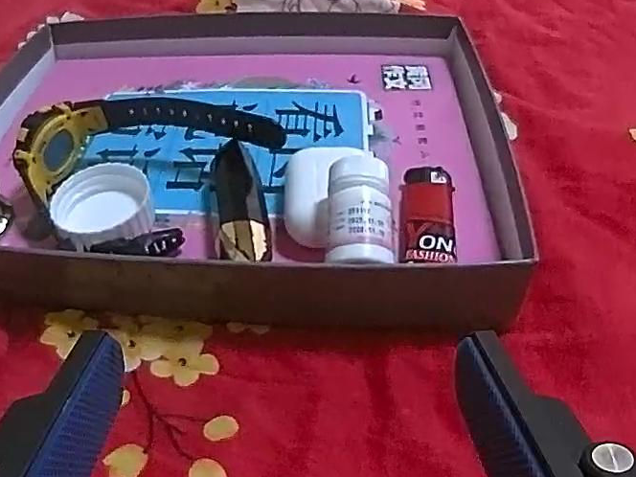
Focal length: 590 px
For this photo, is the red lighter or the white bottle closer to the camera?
the white bottle

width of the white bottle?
0.025m

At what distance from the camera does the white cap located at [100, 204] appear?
0.273m

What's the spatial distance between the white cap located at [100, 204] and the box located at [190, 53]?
0.167m

